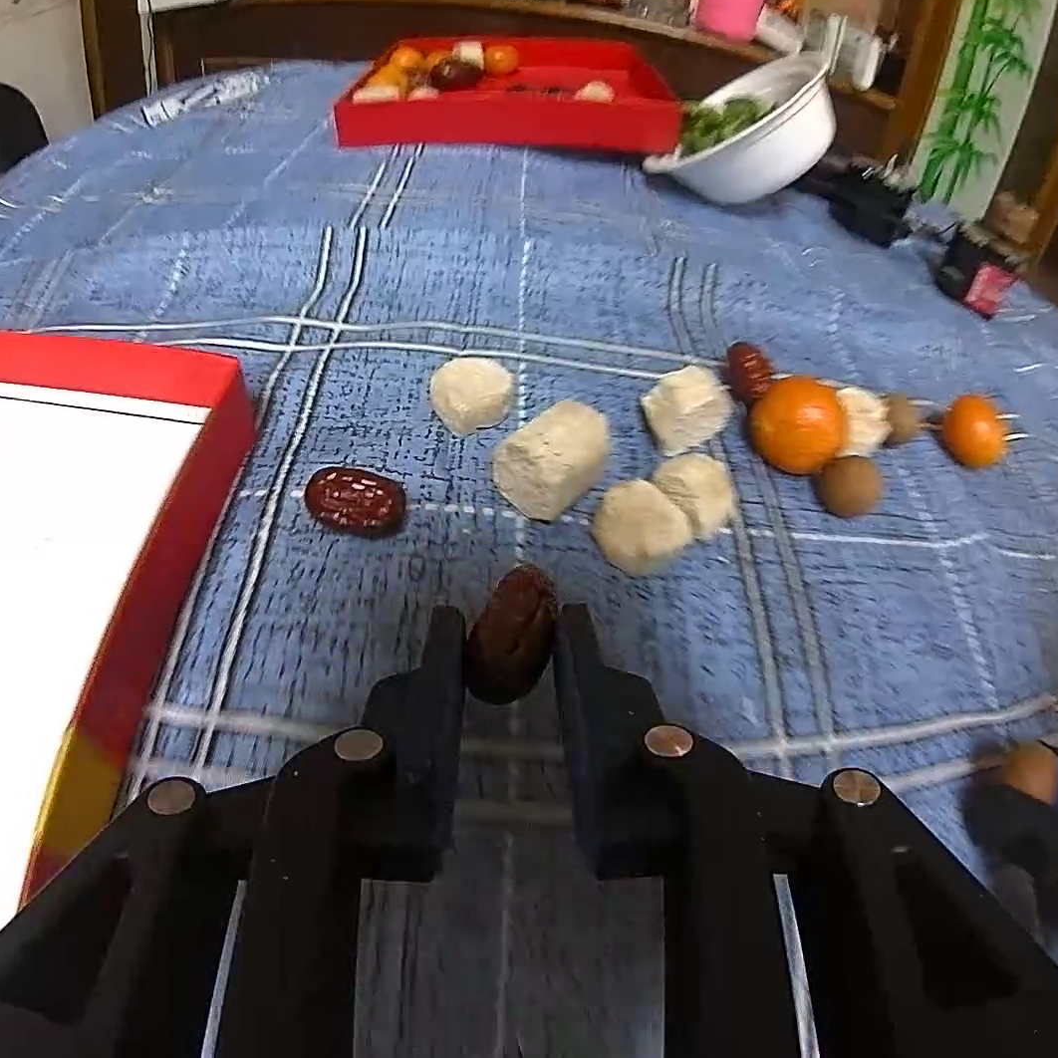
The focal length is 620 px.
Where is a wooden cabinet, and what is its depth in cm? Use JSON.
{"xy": [492, 17], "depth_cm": 62.4}
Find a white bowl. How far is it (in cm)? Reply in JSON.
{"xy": [767, 136], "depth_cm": 28.9}
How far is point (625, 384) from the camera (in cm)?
22.5
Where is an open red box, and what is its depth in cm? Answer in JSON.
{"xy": [132, 374], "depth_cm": 17.7}
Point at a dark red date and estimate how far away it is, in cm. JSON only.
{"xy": [513, 633], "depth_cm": 11.9}
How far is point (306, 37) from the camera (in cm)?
71.5
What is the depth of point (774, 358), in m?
0.249
